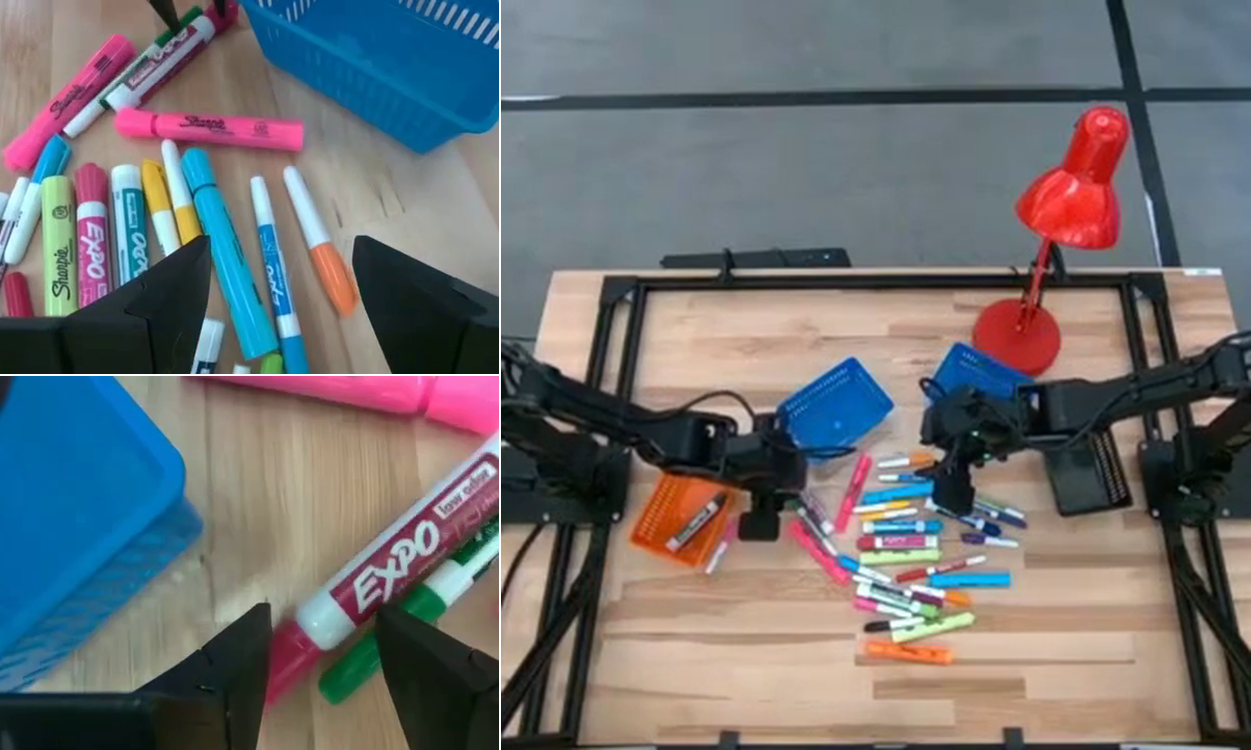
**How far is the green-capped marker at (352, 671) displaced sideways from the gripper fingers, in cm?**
0.8cm right

